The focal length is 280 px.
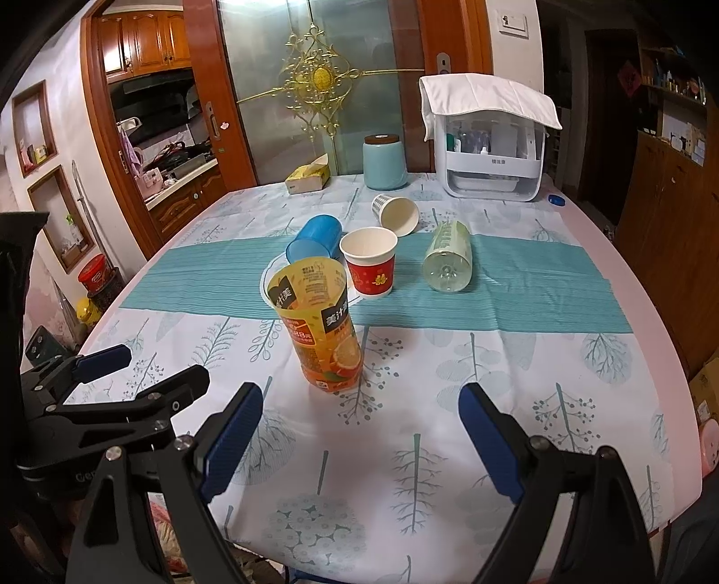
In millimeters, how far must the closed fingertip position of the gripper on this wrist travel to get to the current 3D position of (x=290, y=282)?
130

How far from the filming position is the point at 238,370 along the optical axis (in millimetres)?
301

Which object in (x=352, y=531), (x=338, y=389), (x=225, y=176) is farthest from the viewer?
(x=225, y=176)

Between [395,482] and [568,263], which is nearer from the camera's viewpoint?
[395,482]

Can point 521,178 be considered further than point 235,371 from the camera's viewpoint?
Yes

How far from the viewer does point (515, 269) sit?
37.1 cm

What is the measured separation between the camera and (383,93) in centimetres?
60.6

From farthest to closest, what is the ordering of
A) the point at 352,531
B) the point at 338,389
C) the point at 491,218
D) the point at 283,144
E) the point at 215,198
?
the point at 215,198 → the point at 283,144 → the point at 491,218 → the point at 338,389 → the point at 352,531

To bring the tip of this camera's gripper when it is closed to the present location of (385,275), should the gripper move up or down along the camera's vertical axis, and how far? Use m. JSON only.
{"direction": "up", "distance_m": 0.079}

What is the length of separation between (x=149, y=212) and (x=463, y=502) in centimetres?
168.6

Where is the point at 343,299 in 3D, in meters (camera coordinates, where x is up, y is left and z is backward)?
(0.008, 0.012, -0.206)

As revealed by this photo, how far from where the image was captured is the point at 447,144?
19.18 inches

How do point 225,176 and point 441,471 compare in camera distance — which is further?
point 225,176

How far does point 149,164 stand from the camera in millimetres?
1210

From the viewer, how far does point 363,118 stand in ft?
2.19

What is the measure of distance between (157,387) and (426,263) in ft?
1.01

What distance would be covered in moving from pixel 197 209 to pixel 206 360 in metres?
1.60

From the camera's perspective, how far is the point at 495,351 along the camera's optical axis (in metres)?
0.28

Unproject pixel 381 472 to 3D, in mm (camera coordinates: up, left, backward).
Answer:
(-140, -18, -206)

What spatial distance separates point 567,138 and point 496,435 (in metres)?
3.17

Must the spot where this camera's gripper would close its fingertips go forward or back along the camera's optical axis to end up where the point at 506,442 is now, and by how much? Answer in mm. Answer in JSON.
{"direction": "back", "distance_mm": 55}

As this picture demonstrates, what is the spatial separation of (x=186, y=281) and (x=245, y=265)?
0.450 feet

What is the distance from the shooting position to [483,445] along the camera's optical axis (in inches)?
3.52

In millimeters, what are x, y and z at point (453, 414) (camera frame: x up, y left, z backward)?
(-99, -88, -236)

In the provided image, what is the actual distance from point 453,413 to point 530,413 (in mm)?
82

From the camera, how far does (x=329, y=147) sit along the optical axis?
29.07 inches

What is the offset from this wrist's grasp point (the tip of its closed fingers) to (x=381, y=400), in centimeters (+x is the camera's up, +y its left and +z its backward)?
(-5.1, -1.9, -12.9)
